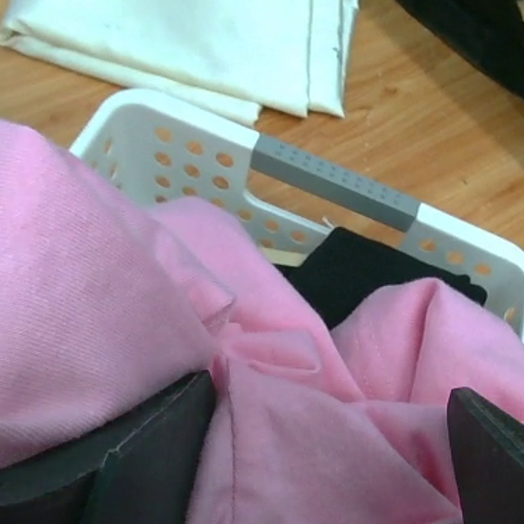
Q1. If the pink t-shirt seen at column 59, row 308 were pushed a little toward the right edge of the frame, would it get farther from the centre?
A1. no

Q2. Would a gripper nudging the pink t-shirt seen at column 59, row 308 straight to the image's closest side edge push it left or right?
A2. left

